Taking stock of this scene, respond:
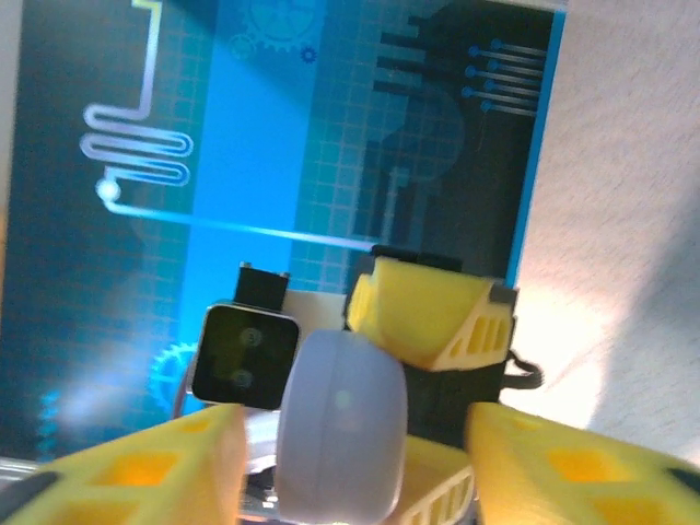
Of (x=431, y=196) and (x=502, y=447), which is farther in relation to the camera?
(x=431, y=196)

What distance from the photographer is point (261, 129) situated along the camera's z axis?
784mm

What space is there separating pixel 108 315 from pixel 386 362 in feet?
2.818

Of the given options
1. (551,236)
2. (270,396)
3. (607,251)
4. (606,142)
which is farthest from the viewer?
(551,236)

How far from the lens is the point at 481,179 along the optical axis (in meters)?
0.799

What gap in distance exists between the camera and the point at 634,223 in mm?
463

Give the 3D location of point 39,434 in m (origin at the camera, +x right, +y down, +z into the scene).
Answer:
(-0.606, 0.327, 0.824)

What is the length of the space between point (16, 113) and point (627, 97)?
3.213 feet

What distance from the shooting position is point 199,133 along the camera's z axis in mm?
782

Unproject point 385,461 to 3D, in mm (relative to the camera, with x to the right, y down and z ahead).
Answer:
(6, 37, 81)

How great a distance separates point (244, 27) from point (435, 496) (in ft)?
2.796

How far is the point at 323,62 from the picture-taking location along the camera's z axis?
0.776m

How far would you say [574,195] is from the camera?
59.5cm

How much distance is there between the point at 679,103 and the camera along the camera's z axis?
0.424 m

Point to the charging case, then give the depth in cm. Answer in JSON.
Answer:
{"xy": [341, 427], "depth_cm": 8.1}

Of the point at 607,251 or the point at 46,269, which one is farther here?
the point at 46,269

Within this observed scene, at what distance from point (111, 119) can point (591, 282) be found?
82.9 cm

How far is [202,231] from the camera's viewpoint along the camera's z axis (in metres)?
0.798
